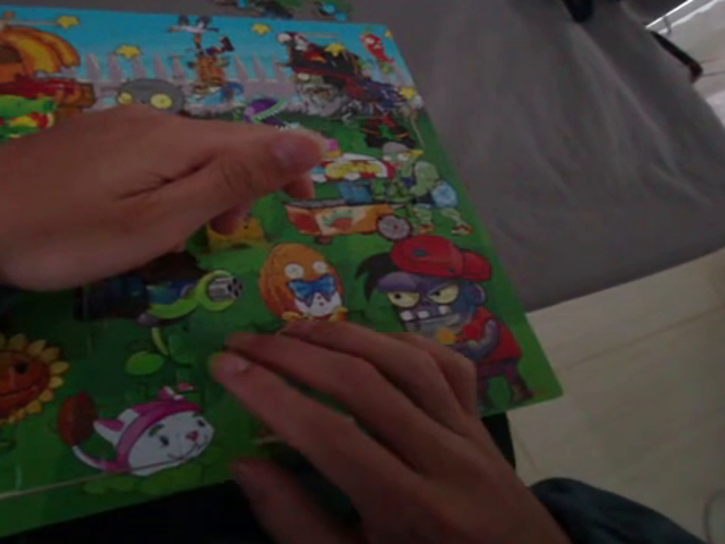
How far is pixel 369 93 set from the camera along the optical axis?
0.288m

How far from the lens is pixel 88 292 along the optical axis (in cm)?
19.5

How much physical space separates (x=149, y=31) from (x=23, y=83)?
8.1cm

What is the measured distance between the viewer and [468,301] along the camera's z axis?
272 millimetres

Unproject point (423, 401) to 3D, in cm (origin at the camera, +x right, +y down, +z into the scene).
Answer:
(1.8, 5.4, 18.5)

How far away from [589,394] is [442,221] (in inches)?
43.98

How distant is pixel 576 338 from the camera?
1310 millimetres

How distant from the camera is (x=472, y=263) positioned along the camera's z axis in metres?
0.281

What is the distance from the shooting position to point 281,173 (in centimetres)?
14.4

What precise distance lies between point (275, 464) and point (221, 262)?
0.102m

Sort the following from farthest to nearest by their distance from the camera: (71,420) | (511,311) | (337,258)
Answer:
(511,311), (337,258), (71,420)

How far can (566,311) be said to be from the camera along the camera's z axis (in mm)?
1311

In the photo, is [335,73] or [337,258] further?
[335,73]

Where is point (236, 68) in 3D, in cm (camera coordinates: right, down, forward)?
(-6.8, -15.0, 25.4)

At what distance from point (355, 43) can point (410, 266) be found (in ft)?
0.626

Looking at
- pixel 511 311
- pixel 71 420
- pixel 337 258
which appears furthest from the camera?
pixel 511 311

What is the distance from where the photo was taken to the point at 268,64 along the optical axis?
263mm

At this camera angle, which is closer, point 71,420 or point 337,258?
point 71,420

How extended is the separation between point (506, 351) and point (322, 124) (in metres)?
0.178

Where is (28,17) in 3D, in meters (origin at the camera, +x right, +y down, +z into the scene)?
(-0.170, -0.173, 0.208)

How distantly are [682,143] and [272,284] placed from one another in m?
0.347

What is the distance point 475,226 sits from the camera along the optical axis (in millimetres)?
289

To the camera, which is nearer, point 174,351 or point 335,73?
point 174,351
